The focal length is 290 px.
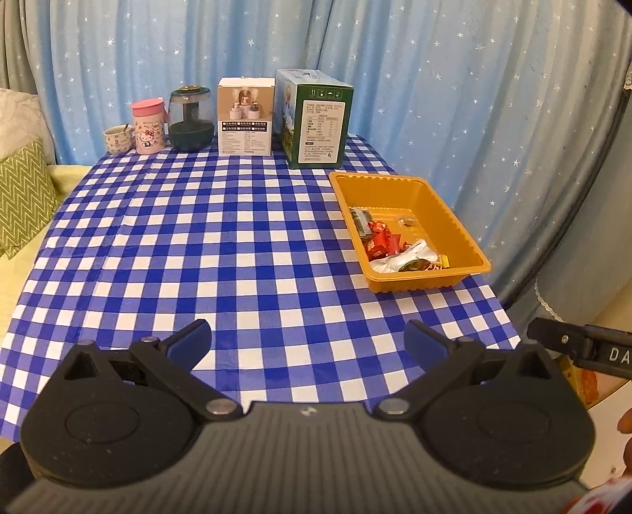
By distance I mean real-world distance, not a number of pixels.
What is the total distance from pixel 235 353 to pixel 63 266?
0.34 metres

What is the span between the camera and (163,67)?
77.9 cm

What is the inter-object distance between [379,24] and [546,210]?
1.00m

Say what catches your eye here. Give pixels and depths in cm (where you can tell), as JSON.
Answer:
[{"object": "blue checked table", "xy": [198, 246], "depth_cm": 44.7}, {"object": "silver-white pouch", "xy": [403, 259], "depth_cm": 42.1}, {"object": "white box", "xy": [246, 116], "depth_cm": 63.2}, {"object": "pink cup", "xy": [148, 126], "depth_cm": 63.2}, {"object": "orange tray", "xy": [453, 212]}, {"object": "green carton", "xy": [314, 123], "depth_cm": 59.4}]

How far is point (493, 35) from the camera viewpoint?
0.63m

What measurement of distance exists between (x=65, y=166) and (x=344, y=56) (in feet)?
3.99

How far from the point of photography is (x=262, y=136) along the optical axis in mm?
671

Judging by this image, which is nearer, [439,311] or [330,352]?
[330,352]

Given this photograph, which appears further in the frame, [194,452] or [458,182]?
[458,182]

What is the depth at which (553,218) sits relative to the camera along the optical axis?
0.94 m

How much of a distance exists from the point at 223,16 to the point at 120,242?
0.76 m

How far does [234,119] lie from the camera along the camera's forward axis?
63.1 centimetres

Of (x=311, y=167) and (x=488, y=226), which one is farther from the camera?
(x=488, y=226)

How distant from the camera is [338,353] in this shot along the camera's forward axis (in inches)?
13.38

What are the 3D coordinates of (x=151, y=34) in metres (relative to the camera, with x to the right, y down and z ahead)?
(-0.530, -0.729, 0.692)

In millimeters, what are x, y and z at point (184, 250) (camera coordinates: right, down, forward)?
(-194, 1, 436)

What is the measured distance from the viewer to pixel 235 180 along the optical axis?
1.958 feet

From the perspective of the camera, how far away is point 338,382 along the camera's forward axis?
0.31 m
